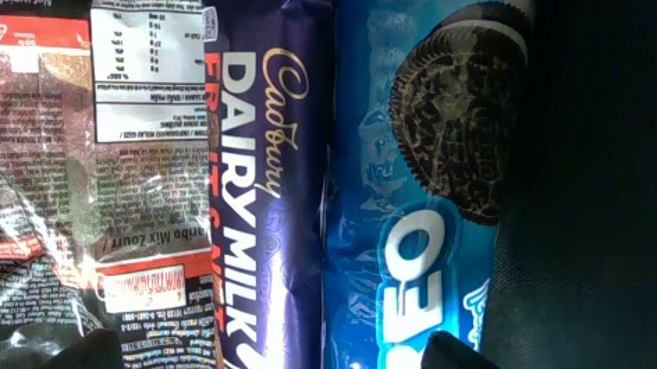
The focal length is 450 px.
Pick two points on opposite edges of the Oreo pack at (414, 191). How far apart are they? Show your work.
True span ~ 3.6 cm
Endpoints: (331, 187), (499, 196)
Span in the image = sqrt((499 - 331)**2 + (196 - 187)**2) = 168 px
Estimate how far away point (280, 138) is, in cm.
9.9
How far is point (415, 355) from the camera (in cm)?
10.9
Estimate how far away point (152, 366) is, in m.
0.136
